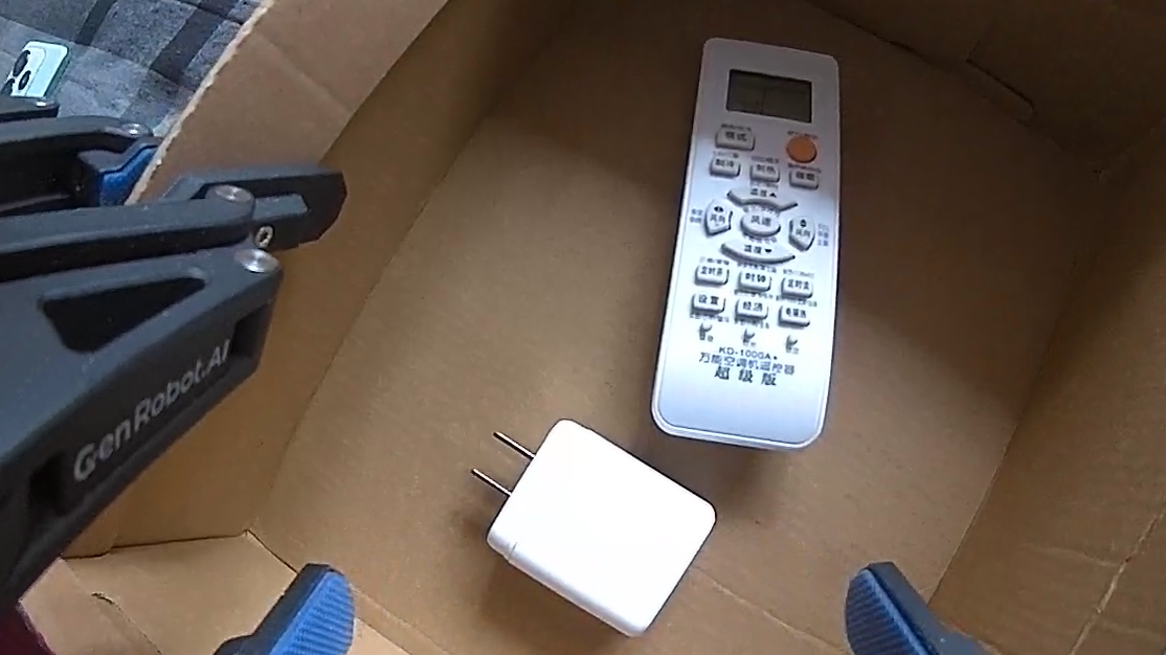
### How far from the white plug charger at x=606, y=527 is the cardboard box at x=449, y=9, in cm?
15.1 cm.

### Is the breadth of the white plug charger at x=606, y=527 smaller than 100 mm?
Yes.

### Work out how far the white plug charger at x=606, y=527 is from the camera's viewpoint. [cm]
16.9 cm.

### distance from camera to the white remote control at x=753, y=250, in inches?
6.9 in.

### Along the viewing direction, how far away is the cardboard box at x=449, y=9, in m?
0.155 m.

